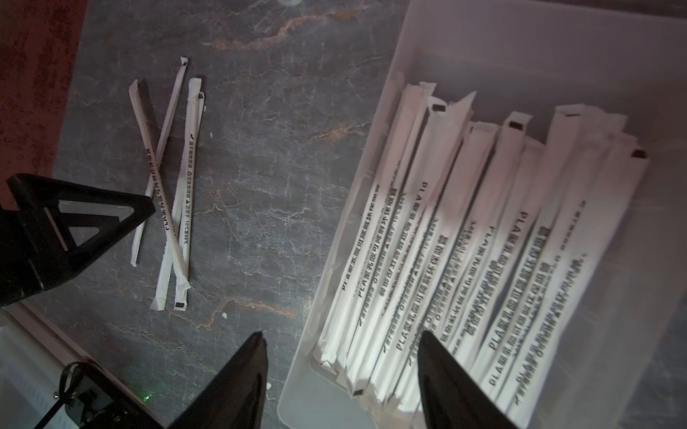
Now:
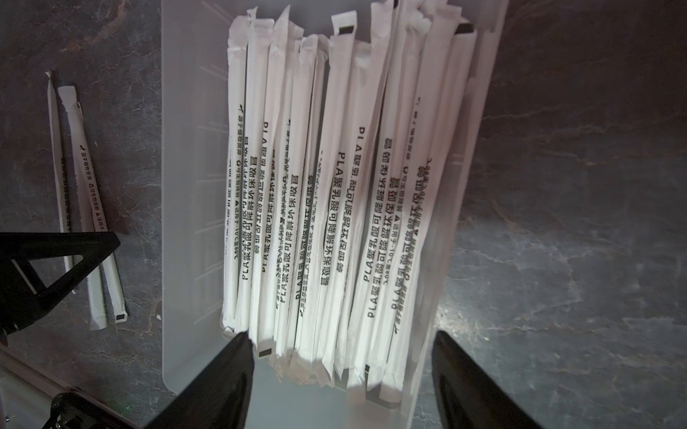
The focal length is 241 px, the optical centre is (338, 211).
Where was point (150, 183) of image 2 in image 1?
[260, 189]
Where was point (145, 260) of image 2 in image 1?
[228, 256]
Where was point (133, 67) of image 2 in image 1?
[280, 83]
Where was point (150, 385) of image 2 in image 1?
[192, 381]
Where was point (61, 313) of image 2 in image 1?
[108, 280]
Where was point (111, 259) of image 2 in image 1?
[186, 243]
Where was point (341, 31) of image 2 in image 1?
[511, 125]
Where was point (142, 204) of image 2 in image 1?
[247, 204]
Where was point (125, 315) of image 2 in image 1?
[185, 304]
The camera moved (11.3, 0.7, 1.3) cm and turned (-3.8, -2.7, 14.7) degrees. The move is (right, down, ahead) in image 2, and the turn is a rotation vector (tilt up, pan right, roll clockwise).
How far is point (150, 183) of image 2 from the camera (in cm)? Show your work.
Match in image 1: (260, 189)
Lens distortion: small
With the camera's turn undone = (260, 189) rotated by (3.8, 2.7, -14.7) degrees = (267, 192)
Disparity in x = 267 − 150 = 117 px
Pixels from centre = 267 − 338 = -71 px
Depth = (focal length × move right − pixels from centre × move ahead) ÷ disparity = (241 × 11.3 − (-71) × 1.3) ÷ 117 = (2723.3 − (-92.3)) ÷ 117 = 2815.6 ÷ 117 = 24.1 cm
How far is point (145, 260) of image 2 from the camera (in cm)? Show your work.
Match in image 1: (228, 256)
Lens distortion: small
With the camera's turn undone = (228, 256) rotated by (3.8, 2.7, -14.7) degrees = (255, 263)
Disparity in x = 255 − 145 = 110 px
Pixels from centre = 255 − 338 = -83 px
Depth = (focal length × move right − pixels from centre × move ahead) ÷ disparity = (241 × 11.3 − (-83) × 1.3) ÷ 110 = (2723.3 − (-107.9)) ÷ 110 = 2831.2 ÷ 110 = 25.7 cm
